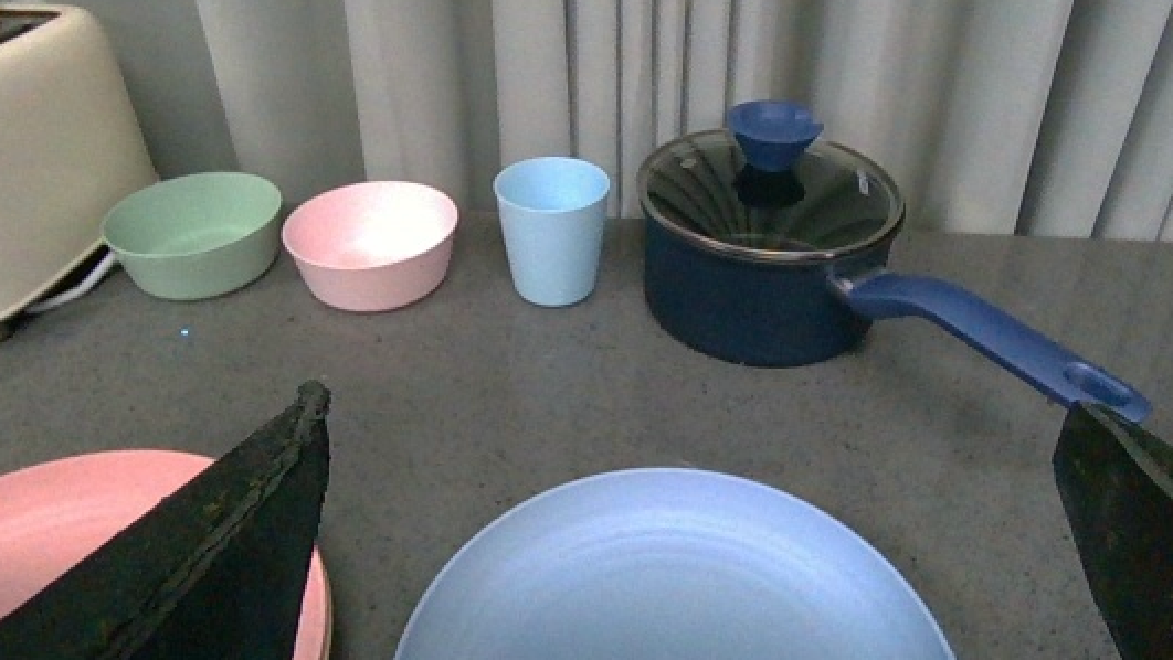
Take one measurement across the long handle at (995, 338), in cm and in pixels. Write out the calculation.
Physical span ≈ 15.8 cm
Opposite edges: (858, 278), (1149, 406)
Apparent span = √((1149 − 858)² + (406 − 278)²) = 318 px
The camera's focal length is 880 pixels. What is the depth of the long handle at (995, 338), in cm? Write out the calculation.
Distance = focal length × physical span ÷ apparent span = 880 × 15.8 ÷ 318 = 43.7 cm
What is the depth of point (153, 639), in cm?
6.7
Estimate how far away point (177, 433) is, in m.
0.486
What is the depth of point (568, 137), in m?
0.663
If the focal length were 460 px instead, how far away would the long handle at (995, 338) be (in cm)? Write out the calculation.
Distance = focal length × physical span ÷ apparent span = 460 × 15.8 ÷ 318 = 22.9 cm
